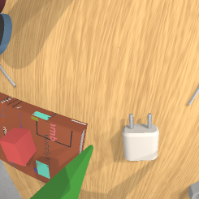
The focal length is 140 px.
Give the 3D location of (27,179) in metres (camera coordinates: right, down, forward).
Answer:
(-0.172, 0.162, 0.252)

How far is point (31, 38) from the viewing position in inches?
6.03

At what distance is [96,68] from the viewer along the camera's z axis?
5.75 inches

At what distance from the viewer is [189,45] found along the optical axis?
0.375ft

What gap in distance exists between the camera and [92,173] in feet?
0.644

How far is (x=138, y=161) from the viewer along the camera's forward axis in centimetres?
17.1

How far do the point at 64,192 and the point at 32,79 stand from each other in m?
0.143

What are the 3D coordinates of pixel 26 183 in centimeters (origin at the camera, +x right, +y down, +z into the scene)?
(-18.6, 17.7, 26.1)

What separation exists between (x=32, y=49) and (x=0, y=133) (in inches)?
5.42

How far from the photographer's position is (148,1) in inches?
4.42

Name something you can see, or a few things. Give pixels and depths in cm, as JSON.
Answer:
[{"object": "book", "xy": [43, 128], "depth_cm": 15.9}, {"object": "nut", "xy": [198, 188], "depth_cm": 14.8}, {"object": "hex key", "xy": [5, 74], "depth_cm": 17.4}, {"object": "plug", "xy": [140, 140], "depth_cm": 13.1}, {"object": "cube", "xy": [18, 145], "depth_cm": 14.2}]

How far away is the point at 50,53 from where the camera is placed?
0.153 m

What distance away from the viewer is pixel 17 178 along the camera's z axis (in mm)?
264
